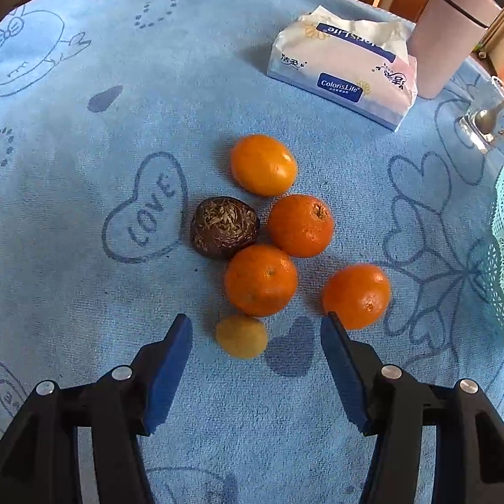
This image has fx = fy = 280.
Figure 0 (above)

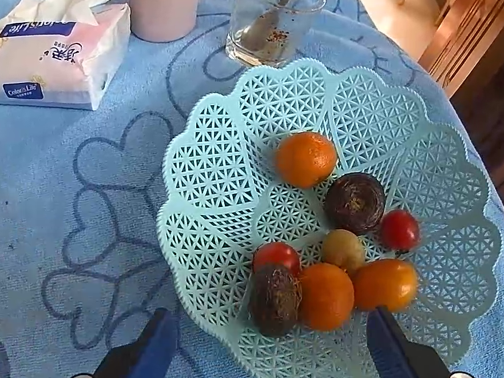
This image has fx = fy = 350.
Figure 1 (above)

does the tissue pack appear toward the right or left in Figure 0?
right
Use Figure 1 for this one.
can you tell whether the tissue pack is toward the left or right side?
left
